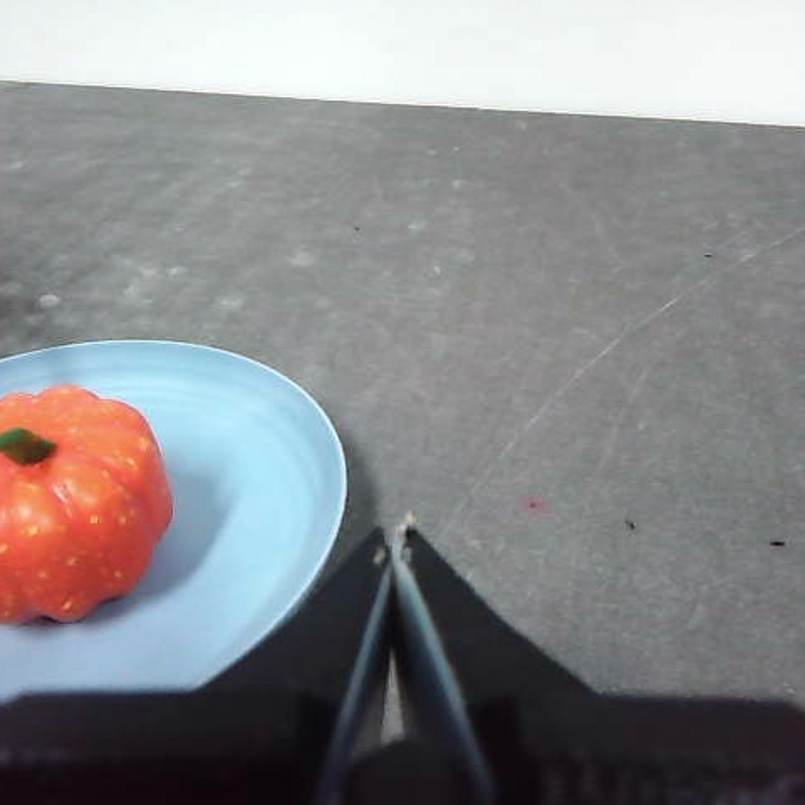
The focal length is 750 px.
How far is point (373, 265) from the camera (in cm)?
46.4
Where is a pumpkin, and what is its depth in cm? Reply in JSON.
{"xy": [36, 512], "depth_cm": 22.3}
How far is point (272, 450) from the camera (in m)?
0.317
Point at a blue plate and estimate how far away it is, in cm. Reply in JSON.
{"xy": [252, 451], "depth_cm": 31.8}
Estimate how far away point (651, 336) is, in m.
0.399
